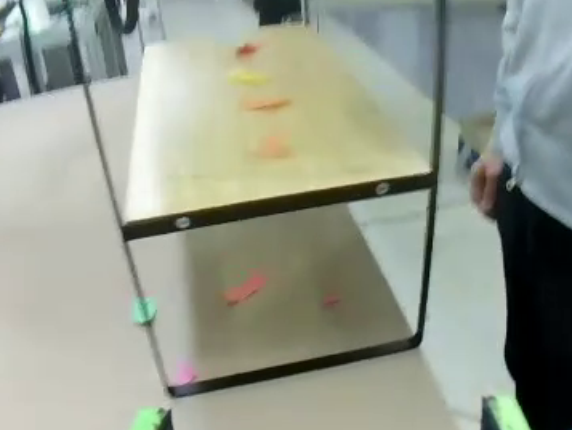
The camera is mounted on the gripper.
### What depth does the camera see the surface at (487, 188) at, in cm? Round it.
approximately 81 centimeters

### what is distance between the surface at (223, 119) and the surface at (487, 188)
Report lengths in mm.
approximately 487 millimeters

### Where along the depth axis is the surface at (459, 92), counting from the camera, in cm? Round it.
approximately 292 centimeters

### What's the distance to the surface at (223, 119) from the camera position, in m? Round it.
approximately 0.47 meters

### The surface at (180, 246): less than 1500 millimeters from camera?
yes

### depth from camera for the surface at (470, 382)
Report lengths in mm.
approximately 1477 millimeters

